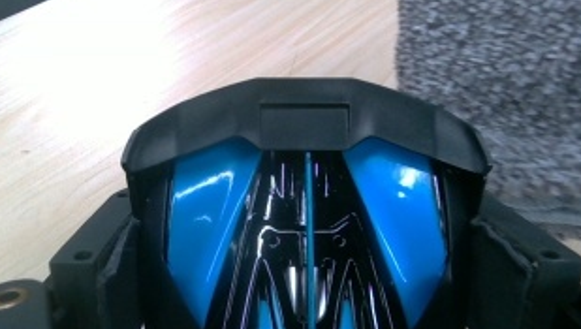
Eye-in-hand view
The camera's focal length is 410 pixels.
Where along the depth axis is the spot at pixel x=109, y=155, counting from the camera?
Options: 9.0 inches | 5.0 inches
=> 9.0 inches
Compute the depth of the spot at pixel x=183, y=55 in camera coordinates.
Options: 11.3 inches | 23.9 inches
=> 11.3 inches
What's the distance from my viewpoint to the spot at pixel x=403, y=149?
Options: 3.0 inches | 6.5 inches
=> 3.0 inches
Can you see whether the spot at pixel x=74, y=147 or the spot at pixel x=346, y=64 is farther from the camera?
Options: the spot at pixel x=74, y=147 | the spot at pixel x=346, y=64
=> the spot at pixel x=346, y=64
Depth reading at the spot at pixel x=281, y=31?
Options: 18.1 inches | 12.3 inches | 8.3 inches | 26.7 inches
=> 12.3 inches
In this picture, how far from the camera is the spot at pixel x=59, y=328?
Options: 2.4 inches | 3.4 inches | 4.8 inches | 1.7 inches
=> 2.4 inches
